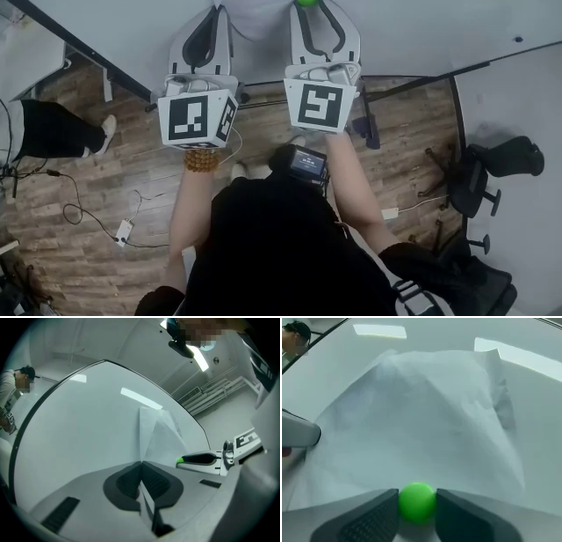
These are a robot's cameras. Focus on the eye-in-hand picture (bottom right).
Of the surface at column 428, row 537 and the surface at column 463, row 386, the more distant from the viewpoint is the surface at column 463, row 386.
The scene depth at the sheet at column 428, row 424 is 0.130 m.
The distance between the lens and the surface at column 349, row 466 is 0.123 m.
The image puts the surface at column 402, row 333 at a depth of 0.211 m.
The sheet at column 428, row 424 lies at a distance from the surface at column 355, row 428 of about 0.071 m.
